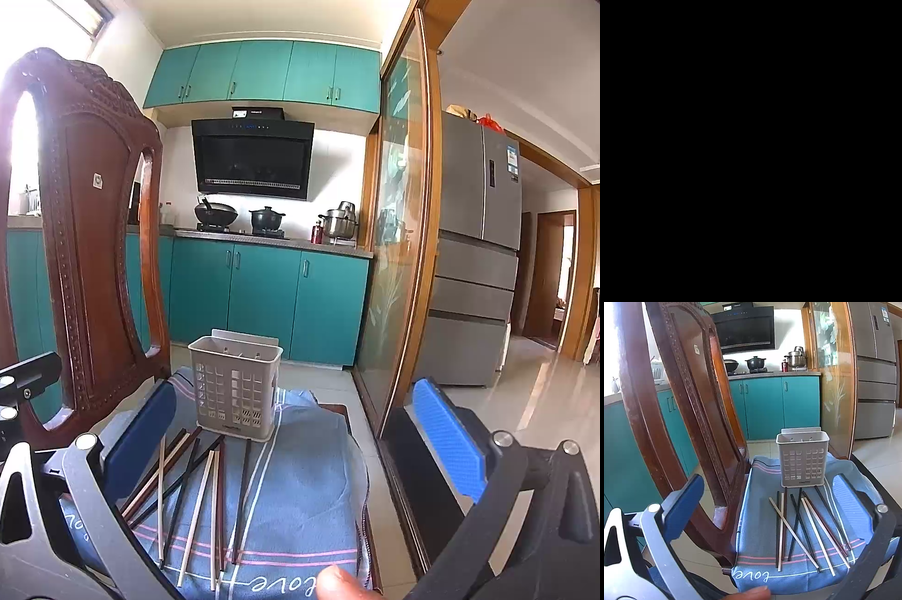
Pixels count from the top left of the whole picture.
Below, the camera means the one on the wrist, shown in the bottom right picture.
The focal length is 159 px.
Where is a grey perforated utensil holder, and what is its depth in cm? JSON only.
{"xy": [802, 459], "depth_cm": 41.8}
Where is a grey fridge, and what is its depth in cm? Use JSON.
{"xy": [874, 368], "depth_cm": 138.1}
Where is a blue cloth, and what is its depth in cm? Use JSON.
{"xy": [759, 522], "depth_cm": 32.7}
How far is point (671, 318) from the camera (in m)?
0.183
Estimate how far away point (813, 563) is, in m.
0.211
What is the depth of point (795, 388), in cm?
163.5
